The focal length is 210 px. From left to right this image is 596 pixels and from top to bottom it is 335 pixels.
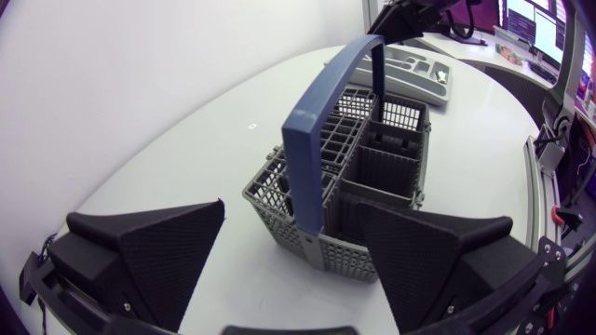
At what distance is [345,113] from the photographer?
0.25 metres

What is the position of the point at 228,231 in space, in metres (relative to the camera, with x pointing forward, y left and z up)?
(0.295, 0.092, -0.120)

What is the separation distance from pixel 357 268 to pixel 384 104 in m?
0.22

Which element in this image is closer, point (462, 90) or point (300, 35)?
point (462, 90)

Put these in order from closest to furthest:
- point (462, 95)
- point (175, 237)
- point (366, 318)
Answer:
point (175, 237) < point (366, 318) < point (462, 95)

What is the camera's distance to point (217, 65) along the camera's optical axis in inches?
25.17

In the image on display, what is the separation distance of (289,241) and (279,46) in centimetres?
78.3

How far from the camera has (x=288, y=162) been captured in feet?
0.38

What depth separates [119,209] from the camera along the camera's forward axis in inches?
14.29

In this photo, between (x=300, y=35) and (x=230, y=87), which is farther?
(x=300, y=35)

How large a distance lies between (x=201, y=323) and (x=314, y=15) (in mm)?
1115

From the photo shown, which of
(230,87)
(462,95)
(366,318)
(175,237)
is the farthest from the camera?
(230,87)

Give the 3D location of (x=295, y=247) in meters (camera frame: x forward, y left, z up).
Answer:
(0.225, -0.007, -0.110)

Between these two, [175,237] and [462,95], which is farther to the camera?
[462,95]

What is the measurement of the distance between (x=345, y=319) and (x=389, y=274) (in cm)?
17.5

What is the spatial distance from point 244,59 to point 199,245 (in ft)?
2.44

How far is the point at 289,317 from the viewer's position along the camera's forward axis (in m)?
0.19

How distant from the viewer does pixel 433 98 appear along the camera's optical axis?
1.314 feet

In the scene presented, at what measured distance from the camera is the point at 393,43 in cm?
23.1

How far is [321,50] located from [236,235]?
828 millimetres

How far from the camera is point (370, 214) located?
90 mm

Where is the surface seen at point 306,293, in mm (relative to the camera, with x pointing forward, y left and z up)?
(210, -21, -168)

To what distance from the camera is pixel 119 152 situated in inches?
19.11
